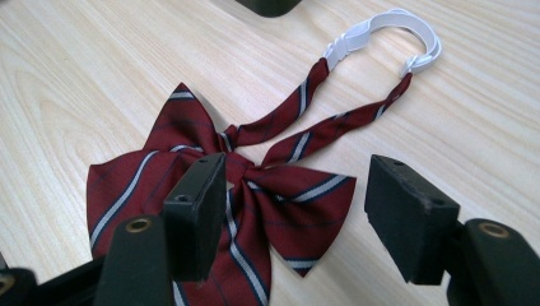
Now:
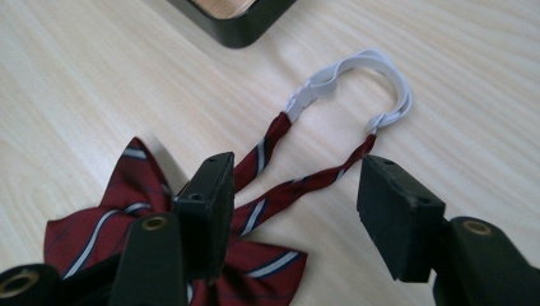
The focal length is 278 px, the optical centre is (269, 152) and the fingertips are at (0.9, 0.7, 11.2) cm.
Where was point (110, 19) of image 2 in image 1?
out of view
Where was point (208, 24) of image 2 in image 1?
out of view
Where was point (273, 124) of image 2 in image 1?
[314, 68]
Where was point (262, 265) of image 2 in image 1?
[312, 187]
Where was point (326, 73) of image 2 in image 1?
[359, 27]
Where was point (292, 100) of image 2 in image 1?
[329, 49]
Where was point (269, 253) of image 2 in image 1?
[318, 176]
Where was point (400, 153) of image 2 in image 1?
[434, 96]
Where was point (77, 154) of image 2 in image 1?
[120, 109]
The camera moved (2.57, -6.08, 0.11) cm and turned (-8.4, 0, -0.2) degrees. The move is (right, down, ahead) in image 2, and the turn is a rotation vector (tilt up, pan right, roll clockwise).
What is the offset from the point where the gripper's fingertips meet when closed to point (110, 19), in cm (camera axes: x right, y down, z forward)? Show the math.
Same point in image 1: out of view, so can't triangulate
Estimated depth ≈ 21.0 cm
Right of the camera ≈ -12.2 cm
Down from the camera ≈ -10.2 cm
Offset = (right, down, depth) − fingertips = (-12.2, -10.2, 21.0) − (0.9, 0.7, 11.2) = (-13.1, -10.9, 9.8) cm
Would closing now pinch that exact spot? no
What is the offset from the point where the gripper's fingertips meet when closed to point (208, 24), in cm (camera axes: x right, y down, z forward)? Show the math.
Same point in image 1: out of view, so can't triangulate
Estimated depth ≈ 17.6 cm
Right of the camera = (x − centre x) × depth ÷ focal length = (208 − 269) × 17.6 ÷ 278 = -3.9 cm
Down from the camera = (y − centre y) × depth ÷ focal length = (24 − 152) × 17.6 ÷ 278 = -8.1 cm
Offset = (right, down, depth) − fingertips = (-3.9, -8.1, 17.6) − (0.9, 0.7, 11.2) = (-4.8, -8.8, 6.4) cm
Would closing now pinch that exact spot? no
